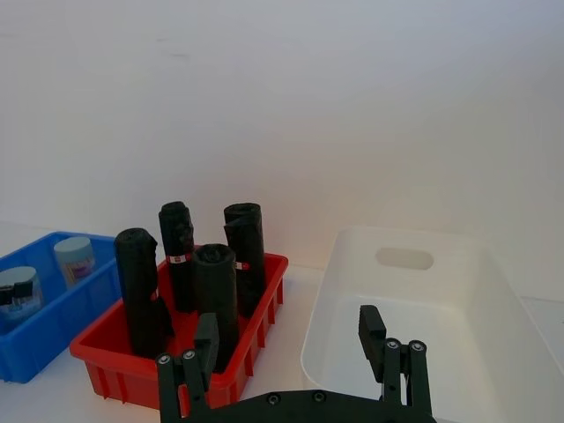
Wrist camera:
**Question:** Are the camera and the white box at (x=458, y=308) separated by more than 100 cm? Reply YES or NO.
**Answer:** NO

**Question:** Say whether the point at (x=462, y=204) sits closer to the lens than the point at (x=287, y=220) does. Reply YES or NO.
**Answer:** YES

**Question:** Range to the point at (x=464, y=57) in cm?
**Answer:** 44

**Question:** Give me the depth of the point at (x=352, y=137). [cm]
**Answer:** 52

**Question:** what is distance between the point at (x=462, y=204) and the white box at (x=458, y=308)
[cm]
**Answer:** 15

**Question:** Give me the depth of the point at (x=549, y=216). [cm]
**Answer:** 48

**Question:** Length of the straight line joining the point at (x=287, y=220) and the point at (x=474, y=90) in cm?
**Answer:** 33

